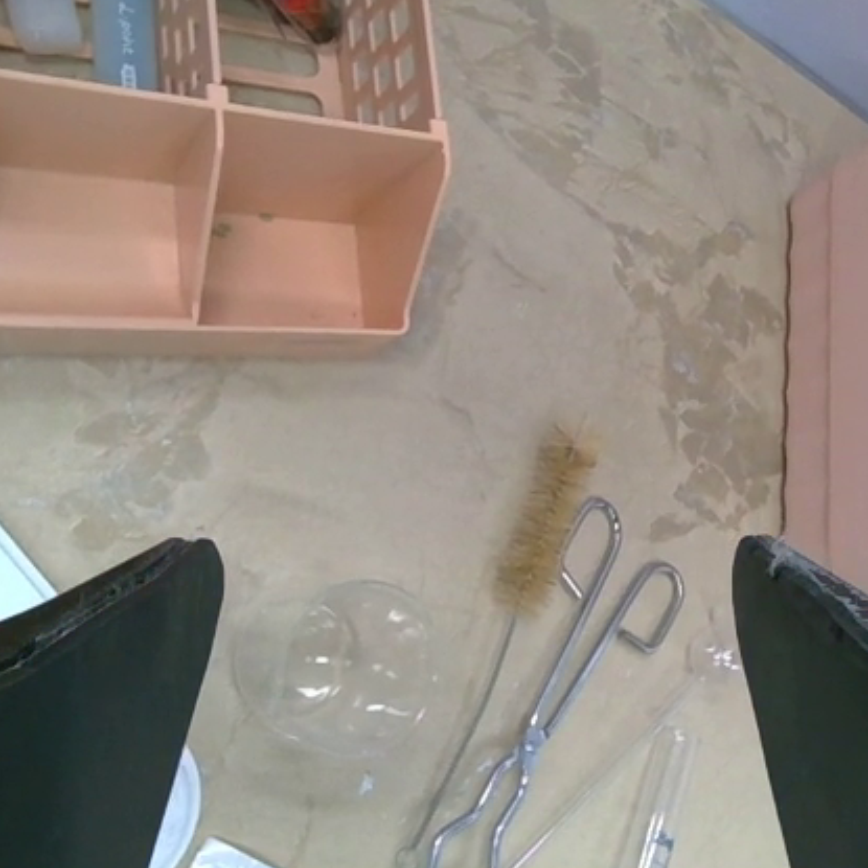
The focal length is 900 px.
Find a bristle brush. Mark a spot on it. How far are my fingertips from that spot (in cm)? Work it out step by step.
Where the fingertips would meet: pixel (472, 558), depth ≈ 14.8 cm
Bristle brush: pixel (528, 569), depth ≈ 41.5 cm
Forward = object depth - fingertip depth = 41.5 - 14.8 = 26.7 cm
Right of the fingertips ≈ 1.2 cm
Down from the fingertips ≈ 5.1 cm
Total distance = √(forward² + right² + down²) = √(26.7² + 1.2² + 5.1²) = 27.2 cm
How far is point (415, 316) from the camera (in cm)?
41.0
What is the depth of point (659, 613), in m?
0.452
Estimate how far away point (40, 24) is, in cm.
33.1
